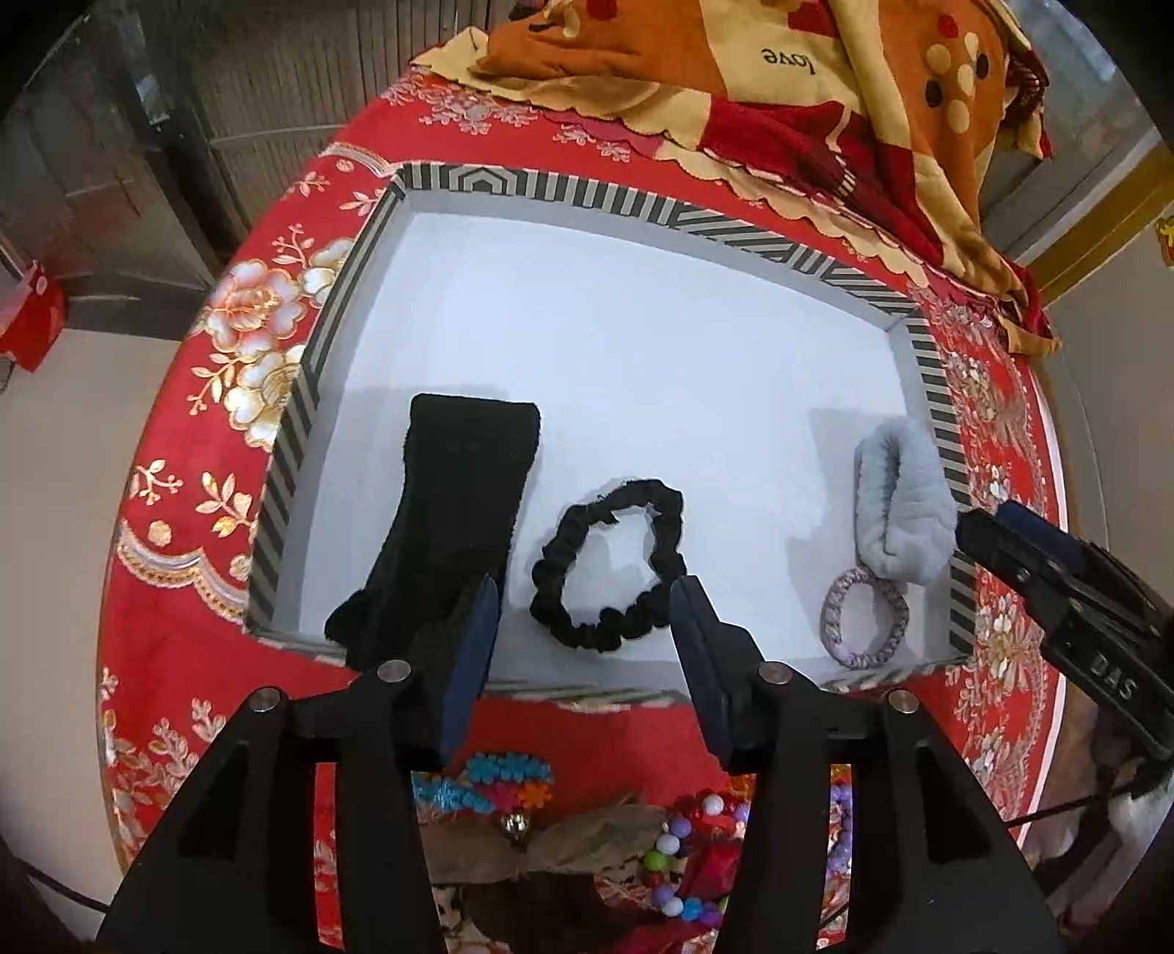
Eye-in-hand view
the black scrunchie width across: 6 centimetres
